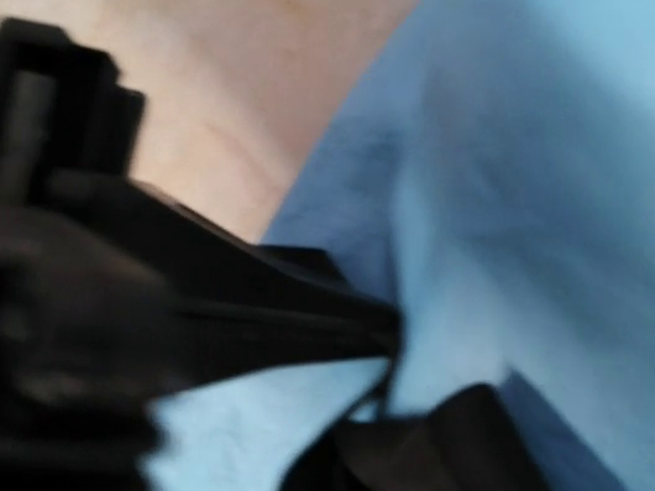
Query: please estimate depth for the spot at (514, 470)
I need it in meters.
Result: 0.099 meters
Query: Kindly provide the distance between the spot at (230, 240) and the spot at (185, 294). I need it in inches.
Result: 0.6 inches
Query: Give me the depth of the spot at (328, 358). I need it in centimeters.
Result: 14.5 centimeters
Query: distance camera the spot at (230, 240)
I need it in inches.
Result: 5.1 inches
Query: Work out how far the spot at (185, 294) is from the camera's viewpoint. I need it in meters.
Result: 0.123 meters
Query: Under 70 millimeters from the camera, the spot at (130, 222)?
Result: no
